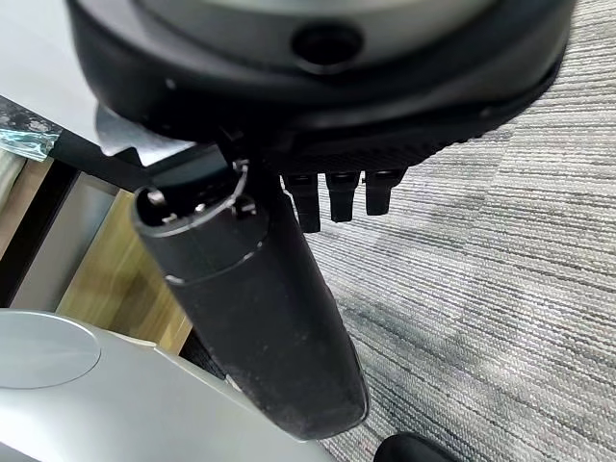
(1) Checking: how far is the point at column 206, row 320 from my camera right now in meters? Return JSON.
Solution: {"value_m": 0.072}
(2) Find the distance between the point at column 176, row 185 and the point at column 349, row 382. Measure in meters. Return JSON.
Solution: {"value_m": 0.080}
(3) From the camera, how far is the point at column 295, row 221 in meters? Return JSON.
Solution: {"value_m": 0.074}
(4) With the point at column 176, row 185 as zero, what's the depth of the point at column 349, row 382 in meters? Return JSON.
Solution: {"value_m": 0.036}
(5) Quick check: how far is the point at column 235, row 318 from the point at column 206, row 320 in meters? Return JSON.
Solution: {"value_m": 0.007}
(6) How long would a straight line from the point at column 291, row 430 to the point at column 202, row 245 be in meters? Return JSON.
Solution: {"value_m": 0.074}
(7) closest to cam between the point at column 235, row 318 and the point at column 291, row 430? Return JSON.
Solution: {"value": "point at column 235, row 318"}
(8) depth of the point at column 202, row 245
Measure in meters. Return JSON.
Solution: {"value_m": 0.060}
